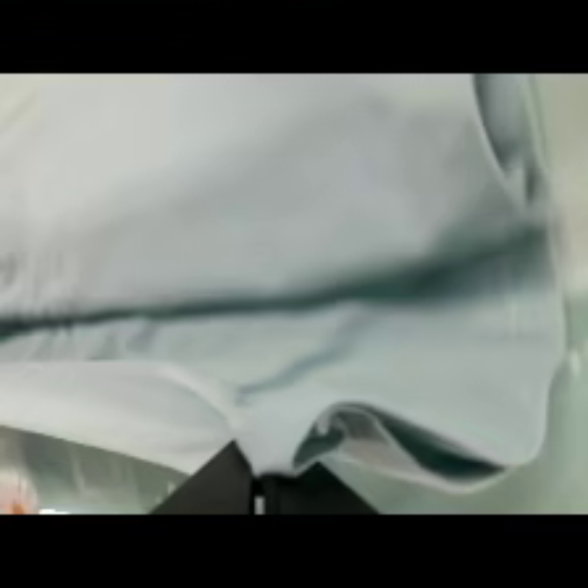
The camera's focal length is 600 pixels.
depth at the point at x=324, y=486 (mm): 145
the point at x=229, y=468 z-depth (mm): 156
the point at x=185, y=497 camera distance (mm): 137
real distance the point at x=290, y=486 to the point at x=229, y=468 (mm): 18
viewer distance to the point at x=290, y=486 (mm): 147
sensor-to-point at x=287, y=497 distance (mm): 146
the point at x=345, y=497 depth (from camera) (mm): 139
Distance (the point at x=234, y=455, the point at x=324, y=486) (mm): 31
